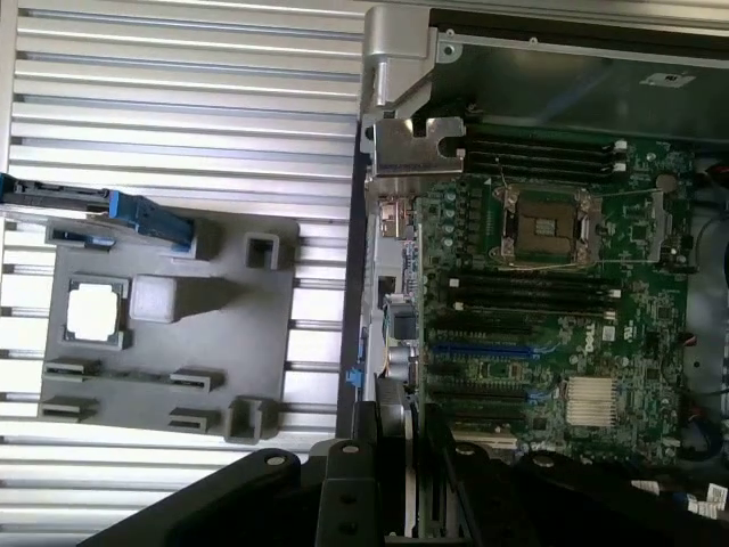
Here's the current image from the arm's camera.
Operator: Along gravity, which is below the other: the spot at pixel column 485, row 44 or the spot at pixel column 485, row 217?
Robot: The spot at pixel column 485, row 217 is lower.
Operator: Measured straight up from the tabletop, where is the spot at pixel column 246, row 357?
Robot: Its height is 0 millimeters.
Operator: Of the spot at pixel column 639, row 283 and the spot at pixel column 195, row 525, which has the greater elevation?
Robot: The spot at pixel column 195, row 525 is higher.
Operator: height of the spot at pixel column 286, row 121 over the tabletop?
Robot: It's 0 millimeters up.
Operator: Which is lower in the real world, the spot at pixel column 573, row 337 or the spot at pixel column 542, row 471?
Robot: It's the spot at pixel column 573, row 337.
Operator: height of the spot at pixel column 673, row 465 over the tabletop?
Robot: Its height is 16 millimeters.
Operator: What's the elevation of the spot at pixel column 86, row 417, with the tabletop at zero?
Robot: Its height is 25 millimeters.
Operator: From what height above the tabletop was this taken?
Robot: It's 426 millimeters up.
